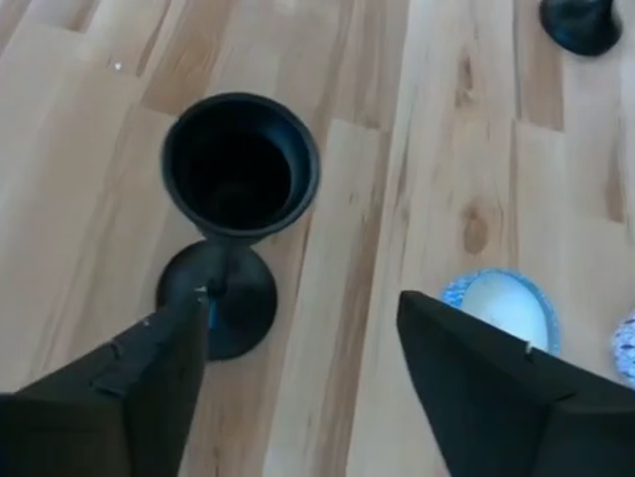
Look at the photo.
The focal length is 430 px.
If the camera had to face away from the patterned tealight cup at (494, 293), which way would it rotate, left or right? Answer: left
With x growing to the right, is centre_x minus the patterned tealight cup's x greater than zero? Answer: no
